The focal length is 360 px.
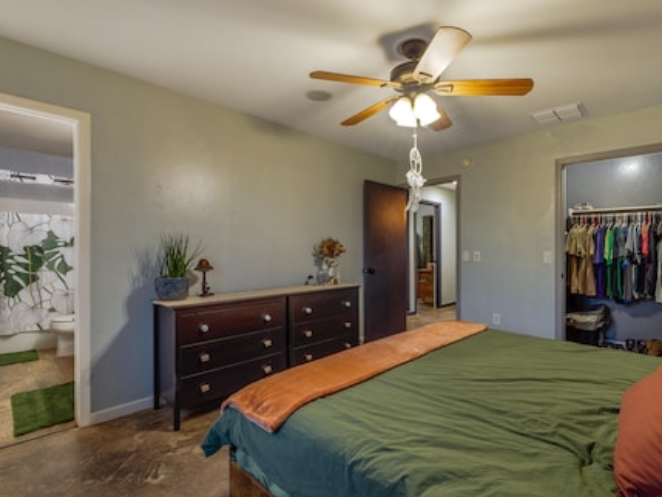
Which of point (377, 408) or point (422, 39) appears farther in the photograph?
point (422, 39)

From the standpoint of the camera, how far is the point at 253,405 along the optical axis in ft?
4.63

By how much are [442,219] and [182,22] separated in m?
5.96

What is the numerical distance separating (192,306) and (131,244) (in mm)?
683

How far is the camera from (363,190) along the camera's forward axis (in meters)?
4.32

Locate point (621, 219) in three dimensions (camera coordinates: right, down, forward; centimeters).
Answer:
(316, -31, 375)

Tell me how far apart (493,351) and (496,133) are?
8.26ft

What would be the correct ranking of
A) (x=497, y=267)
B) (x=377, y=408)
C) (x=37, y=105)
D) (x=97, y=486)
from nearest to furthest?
(x=377, y=408) < (x=97, y=486) < (x=37, y=105) < (x=497, y=267)

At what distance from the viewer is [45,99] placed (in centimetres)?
236

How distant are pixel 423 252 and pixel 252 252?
4669 millimetres

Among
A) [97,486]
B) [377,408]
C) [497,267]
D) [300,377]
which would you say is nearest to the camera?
[377,408]

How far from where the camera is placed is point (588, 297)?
4.14 meters

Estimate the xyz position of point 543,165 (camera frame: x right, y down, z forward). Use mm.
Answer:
(2096, -810, 3420)

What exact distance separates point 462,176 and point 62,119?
3.63 metres

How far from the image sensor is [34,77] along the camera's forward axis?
7.63 feet

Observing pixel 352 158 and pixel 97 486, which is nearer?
pixel 97 486

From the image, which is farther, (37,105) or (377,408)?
(37,105)

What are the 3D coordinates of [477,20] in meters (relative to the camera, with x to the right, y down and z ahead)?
(0.77, -1.19, 1.84)

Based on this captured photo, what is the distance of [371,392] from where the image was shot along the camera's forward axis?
1.41m

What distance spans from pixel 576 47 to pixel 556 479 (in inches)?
89.8

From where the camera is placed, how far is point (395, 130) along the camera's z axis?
358cm

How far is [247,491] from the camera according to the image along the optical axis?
149 centimetres

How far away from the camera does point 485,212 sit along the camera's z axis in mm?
3868
